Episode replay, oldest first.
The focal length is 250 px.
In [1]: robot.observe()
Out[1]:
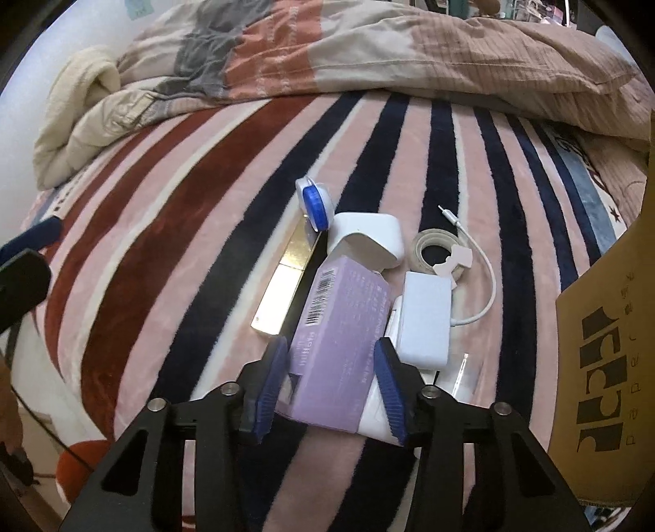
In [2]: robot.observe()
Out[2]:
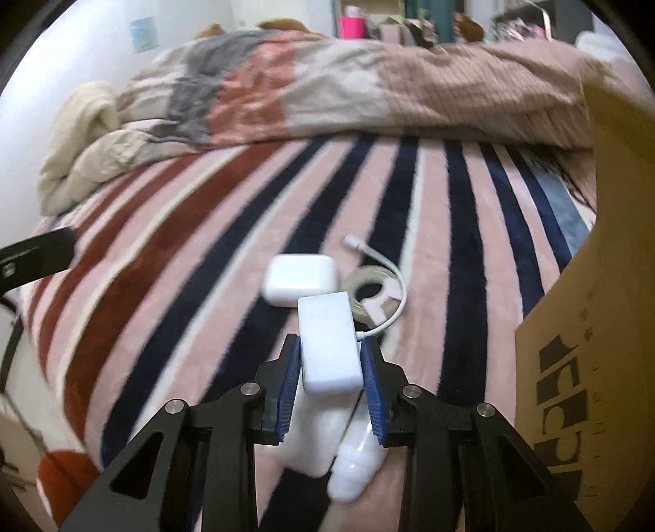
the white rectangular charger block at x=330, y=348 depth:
11cm
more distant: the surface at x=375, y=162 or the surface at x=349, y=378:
The surface at x=375, y=162
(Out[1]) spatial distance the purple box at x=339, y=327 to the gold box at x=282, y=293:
5cm
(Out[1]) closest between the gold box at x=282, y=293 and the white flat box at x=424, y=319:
The white flat box
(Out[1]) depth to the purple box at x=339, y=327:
12cm
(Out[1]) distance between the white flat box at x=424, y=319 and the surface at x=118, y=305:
23cm
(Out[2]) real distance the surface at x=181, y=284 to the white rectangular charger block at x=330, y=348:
15cm
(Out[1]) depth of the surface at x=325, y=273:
13cm
